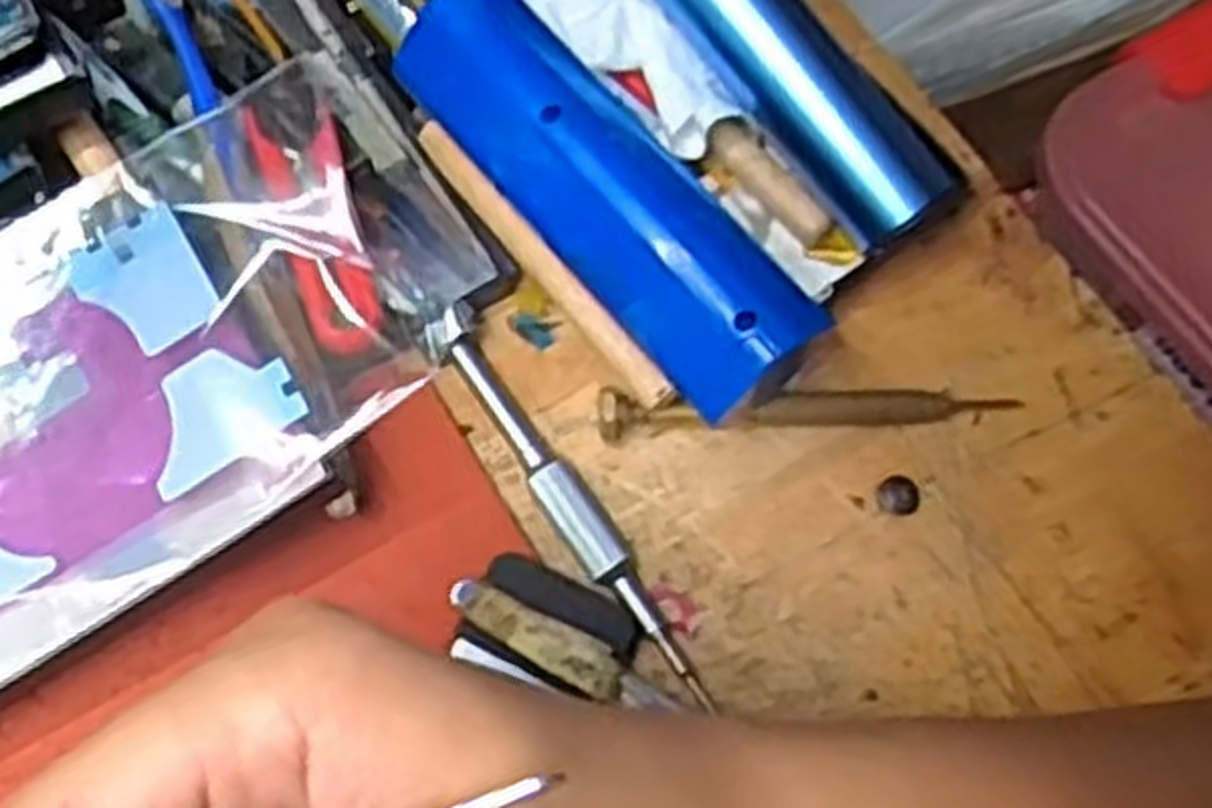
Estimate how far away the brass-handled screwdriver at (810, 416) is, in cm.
35.4
